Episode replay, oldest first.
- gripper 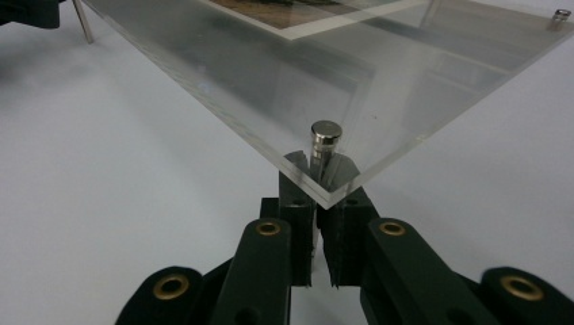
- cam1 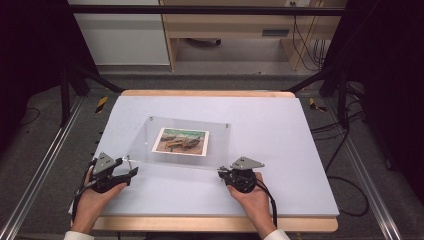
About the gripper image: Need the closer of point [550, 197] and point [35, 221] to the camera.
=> Point [550, 197]
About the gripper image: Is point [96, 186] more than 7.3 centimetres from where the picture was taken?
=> Yes
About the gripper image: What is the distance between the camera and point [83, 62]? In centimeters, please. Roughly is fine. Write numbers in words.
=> Twenty-six centimetres
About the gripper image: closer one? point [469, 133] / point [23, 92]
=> Point [469, 133]
